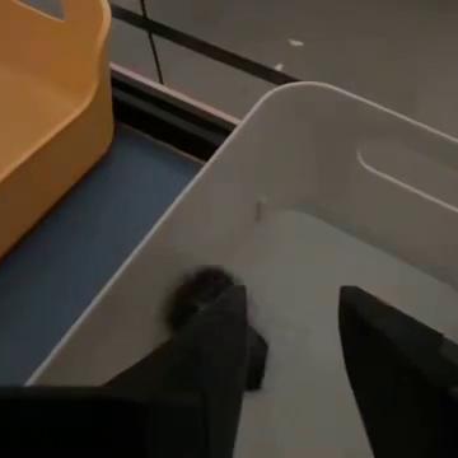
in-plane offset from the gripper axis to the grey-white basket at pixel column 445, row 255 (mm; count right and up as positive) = (+79, -25)
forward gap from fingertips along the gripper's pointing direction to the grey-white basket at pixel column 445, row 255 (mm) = 86
